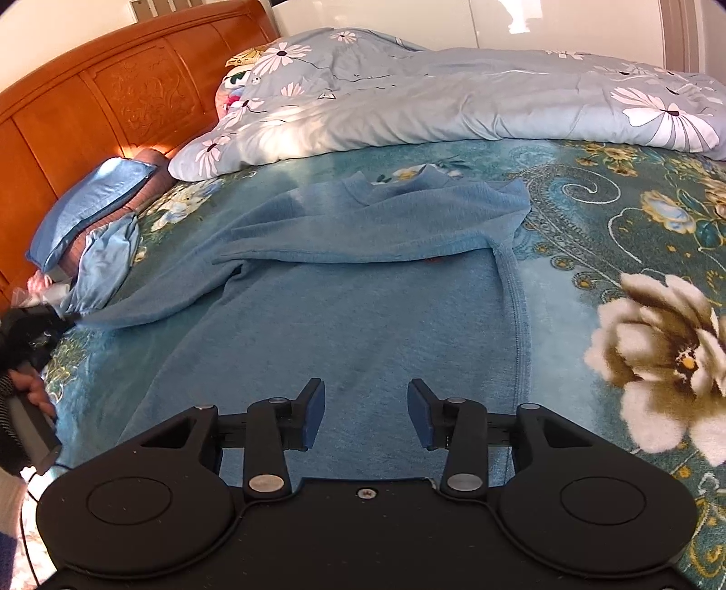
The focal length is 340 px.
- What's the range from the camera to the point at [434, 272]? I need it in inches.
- 11.4 in.
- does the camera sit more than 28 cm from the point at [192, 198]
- yes
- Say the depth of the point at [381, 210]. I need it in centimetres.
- Somewhere near 36.9 cm.
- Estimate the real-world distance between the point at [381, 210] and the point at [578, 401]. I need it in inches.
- They're about 11.0 in apart.
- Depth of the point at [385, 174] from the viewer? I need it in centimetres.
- Looks like 46.4 cm.
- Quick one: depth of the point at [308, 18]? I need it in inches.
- 53.6 in, roughly.
